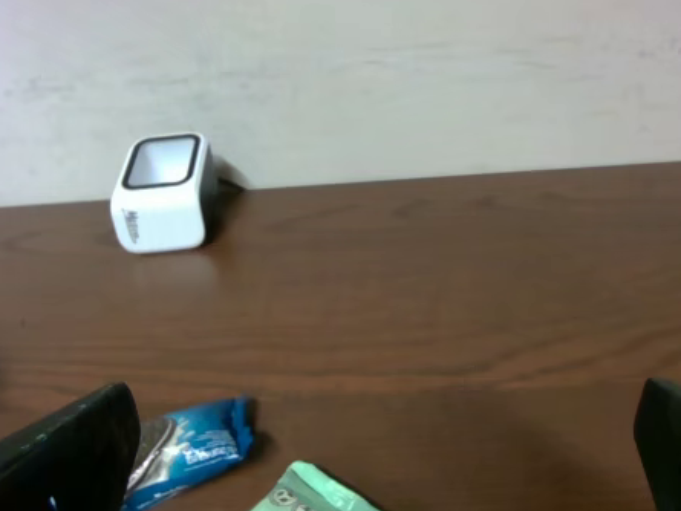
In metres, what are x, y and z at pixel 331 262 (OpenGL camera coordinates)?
(-0.007, -0.006, -0.471)

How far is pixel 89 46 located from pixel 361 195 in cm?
34.5

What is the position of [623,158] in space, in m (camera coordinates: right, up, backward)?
(0.352, 0.121, -0.585)

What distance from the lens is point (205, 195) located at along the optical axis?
1.752 ft

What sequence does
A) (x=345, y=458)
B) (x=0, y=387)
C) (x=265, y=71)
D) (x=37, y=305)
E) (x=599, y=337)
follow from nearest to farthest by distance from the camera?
(x=345, y=458) < (x=599, y=337) < (x=0, y=387) < (x=37, y=305) < (x=265, y=71)

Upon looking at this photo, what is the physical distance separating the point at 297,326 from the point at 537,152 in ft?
1.258

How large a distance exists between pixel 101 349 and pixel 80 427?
0.351 metres

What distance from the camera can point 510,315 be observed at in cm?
37.4

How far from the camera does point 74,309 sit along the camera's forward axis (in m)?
0.453

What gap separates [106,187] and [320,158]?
27.9cm

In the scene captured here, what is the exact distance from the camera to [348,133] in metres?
0.596

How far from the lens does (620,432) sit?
0.275 m

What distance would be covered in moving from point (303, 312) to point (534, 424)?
0.646ft

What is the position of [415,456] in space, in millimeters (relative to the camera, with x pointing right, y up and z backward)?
(43, -114, -281)

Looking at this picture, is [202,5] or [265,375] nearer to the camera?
[265,375]

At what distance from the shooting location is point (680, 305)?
1.183 feet

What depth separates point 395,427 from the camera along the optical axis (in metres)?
0.300

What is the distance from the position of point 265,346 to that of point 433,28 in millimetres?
382

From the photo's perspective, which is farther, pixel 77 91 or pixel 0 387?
pixel 77 91

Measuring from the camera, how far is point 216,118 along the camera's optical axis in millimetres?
598

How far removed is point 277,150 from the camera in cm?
61.3

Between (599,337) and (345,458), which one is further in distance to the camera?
(599,337)

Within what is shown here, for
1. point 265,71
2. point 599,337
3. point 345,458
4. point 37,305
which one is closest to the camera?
point 345,458
